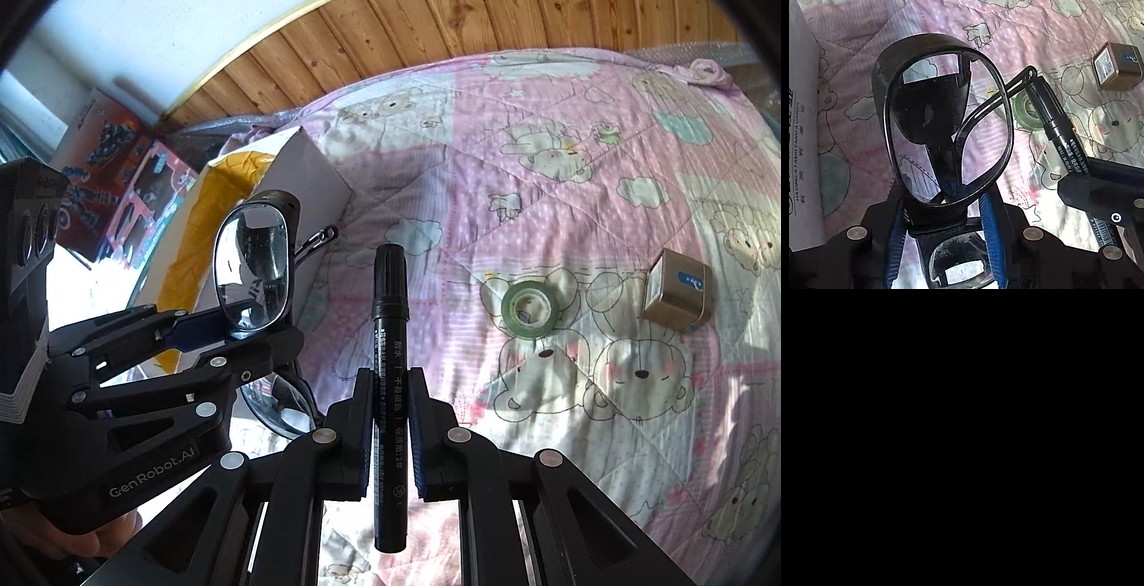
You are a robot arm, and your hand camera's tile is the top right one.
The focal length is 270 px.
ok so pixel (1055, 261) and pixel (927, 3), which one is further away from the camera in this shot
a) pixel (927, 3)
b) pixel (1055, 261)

a) pixel (927, 3)

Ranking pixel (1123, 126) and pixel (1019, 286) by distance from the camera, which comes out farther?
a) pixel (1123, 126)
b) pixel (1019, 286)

a) pixel (1123, 126)

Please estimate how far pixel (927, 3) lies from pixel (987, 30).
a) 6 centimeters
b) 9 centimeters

b) 9 centimeters

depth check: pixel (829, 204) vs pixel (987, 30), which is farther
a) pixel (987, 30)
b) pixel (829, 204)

a) pixel (987, 30)

